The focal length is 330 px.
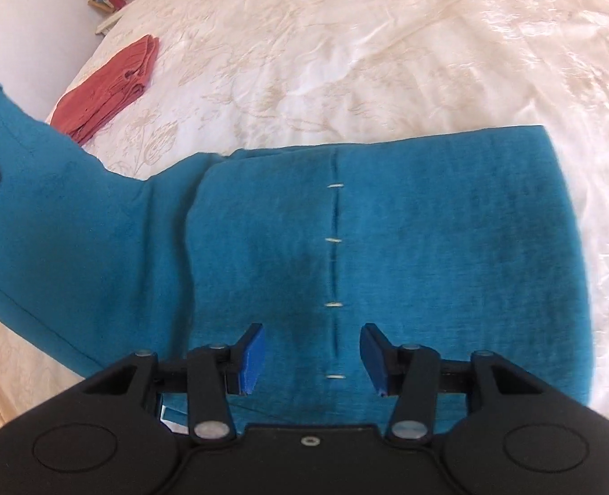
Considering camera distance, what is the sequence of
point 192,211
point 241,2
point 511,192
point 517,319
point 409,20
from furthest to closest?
point 241,2 > point 409,20 > point 192,211 > point 511,192 > point 517,319

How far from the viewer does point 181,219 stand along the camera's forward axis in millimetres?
279

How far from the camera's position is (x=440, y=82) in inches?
10.31

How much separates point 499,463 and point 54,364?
441 mm

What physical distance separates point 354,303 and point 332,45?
0.296 meters

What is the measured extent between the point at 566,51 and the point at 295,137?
0.999 ft

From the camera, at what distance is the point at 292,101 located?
0.317 meters

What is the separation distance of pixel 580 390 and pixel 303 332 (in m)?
0.175

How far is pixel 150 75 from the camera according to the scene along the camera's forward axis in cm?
48.9

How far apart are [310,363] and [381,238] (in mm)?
90

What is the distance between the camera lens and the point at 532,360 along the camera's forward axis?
148mm

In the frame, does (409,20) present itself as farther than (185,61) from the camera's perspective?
No

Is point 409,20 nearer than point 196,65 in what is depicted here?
Yes

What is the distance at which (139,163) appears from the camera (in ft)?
1.230

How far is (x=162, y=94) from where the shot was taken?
429 mm

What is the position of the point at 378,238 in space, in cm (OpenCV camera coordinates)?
(4.7, -0.6, 21.2)

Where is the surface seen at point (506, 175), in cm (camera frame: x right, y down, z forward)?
(13.3, -4.9, 19.1)

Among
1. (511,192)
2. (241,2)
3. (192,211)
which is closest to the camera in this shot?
(511,192)

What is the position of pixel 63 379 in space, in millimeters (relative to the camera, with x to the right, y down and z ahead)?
(-277, 149, 290)

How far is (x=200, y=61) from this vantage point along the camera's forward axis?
429 mm

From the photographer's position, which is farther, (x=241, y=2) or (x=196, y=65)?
(x=241, y=2)

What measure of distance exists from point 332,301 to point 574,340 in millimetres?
150

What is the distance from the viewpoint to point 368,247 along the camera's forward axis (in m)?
0.210
